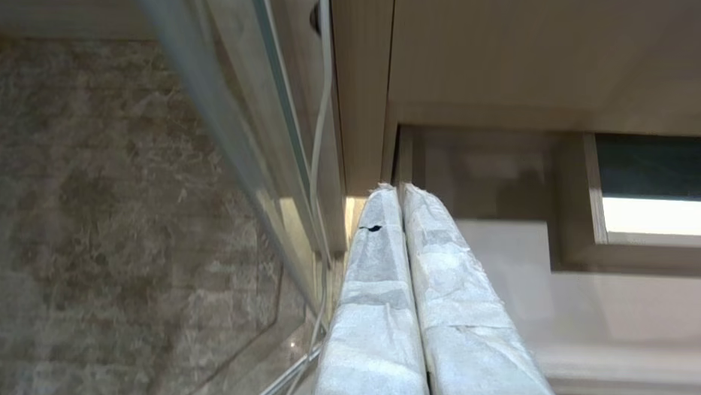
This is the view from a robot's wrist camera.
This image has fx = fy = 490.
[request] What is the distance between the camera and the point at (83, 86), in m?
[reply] Roughly 0.394m.
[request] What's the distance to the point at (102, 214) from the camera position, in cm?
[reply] Roughly 35.3cm.
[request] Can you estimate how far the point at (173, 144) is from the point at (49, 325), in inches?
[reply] Roughly 6.0in.
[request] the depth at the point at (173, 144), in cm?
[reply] Roughly 37.6cm.
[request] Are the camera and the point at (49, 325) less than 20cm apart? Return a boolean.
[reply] False
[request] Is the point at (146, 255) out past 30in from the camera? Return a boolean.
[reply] False
